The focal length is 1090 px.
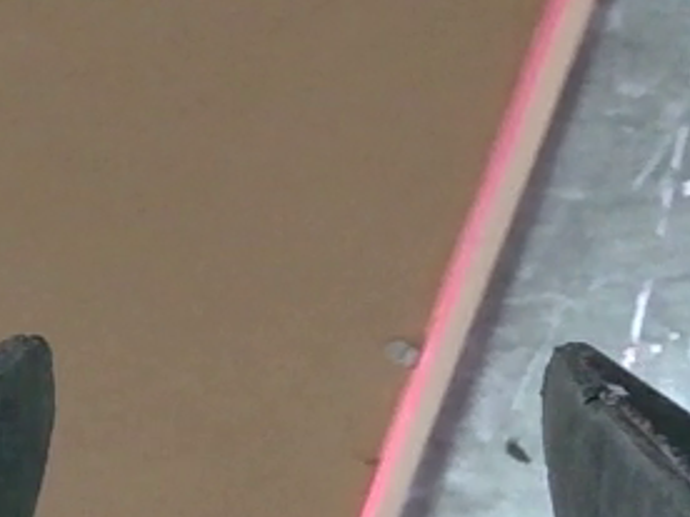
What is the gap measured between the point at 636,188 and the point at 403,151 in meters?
0.088

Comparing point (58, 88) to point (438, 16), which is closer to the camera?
point (58, 88)

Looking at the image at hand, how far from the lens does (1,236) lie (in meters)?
0.318

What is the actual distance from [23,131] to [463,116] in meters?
0.158

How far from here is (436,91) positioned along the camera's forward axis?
379 mm

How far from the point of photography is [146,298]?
1.166ft

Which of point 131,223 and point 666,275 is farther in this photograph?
point 666,275

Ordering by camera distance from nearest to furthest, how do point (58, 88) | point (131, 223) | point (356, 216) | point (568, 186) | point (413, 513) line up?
point (58, 88) < point (131, 223) < point (356, 216) < point (568, 186) < point (413, 513)

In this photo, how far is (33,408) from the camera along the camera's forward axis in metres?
0.142

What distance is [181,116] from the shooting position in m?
0.332

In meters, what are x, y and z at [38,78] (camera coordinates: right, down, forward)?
(-0.086, -0.051, 0.303)

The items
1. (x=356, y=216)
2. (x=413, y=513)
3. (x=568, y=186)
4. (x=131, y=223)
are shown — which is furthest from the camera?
(x=413, y=513)

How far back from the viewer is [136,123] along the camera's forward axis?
0.325 metres

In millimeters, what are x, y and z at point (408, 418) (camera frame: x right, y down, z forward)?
(25, 64, 439)

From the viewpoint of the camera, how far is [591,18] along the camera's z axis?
1.327 feet

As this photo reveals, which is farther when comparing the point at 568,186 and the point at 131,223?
the point at 568,186

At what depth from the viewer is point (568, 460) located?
13.3 cm

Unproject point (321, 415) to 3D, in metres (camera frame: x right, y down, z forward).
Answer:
(-0.009, 0.060, 0.419)

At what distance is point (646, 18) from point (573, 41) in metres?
0.027

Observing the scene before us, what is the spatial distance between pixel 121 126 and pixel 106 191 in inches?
0.84

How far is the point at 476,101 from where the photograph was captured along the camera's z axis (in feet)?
1.281

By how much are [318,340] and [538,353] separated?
0.298 ft

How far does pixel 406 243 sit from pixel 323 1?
104 mm
